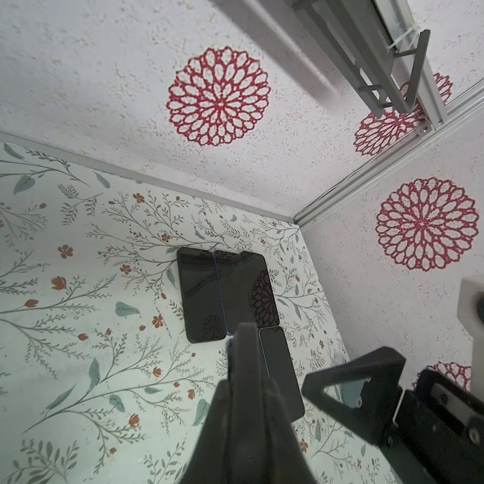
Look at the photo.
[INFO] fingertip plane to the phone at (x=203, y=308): 26.7 centimetres
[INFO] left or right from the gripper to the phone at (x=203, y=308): left
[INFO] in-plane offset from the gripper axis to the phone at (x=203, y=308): left: 7.7 centimetres, down: 19.0 centimetres
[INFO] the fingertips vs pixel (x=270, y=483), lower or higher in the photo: higher
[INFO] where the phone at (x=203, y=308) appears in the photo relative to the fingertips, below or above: above
